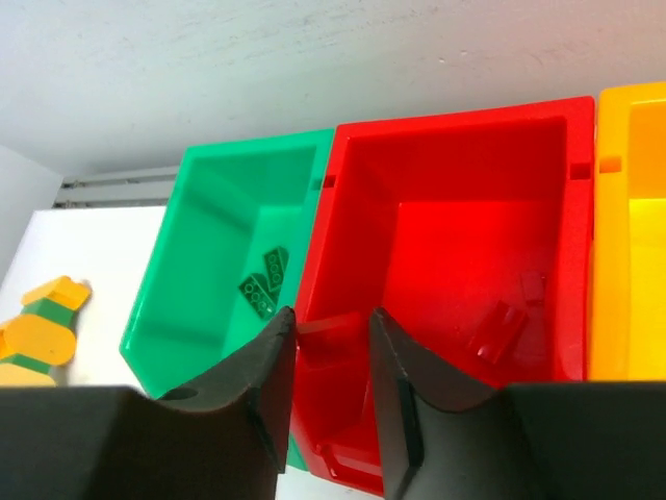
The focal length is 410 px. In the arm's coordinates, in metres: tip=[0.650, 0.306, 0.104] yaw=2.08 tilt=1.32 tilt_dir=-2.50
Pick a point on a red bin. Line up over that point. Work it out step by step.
Red bin: pixel (454, 221)
Where the gripper would land: (422, 362)
Gap right in the image ≈ 0.030 m
Gap up in the image ≈ 0.082 m
Image right, in the arm's axes = (cos(yaw), sin(yaw)) = (cos(2.08), sin(2.08)) = (-0.487, 0.873)
Image up, in the arm's axes = (-sin(yaw), cos(yaw)) = (-0.873, -0.487)
Move = gap right × image right + gap up × image up = 0.030 × (-0.487, 0.873) + 0.082 × (-0.873, -0.487) = (-0.086, -0.014) m
New position = tip + move = (0.650, 0.306) + (-0.086, -0.014) = (0.564, 0.292) m
Length of the move = √((-0.086)² + (-0.014)²) = 0.087 m
Lined up before moving (within 0.02 m)? 0.087 ≥ 0.02, so no
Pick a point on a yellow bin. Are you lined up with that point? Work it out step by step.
Yellow bin: pixel (628, 343)
Where the gripper would land: (422, 362)
Gap right in the image ≈ 0.090 m
Gap up in the image ≈ -0.016 m, after correcting for the viewing angle (in raw pixels, the point is above the landing spot)
Image right, in the arm's axes = (cos(yaw), sin(yaw)) = (cos(2.08), sin(2.08)) = (-0.487, 0.873)
Image up, in the arm's axes = (-sin(yaw), cos(yaw)) = (-0.873, -0.487)
Move = gap right × image right + gap up × image up = 0.090 × (-0.487, 0.873) + (-0.016) × (-0.873, -0.487) = (-0.030, 0.086) m
New position = tip + move = (0.650, 0.306) + (-0.030, 0.086) = (0.620, 0.392) m
Length of the move = √((-0.030)² + 0.086²) = 0.091 m
Lined up (within 0.02 m)? 0.091 ≥ 0.02, so no
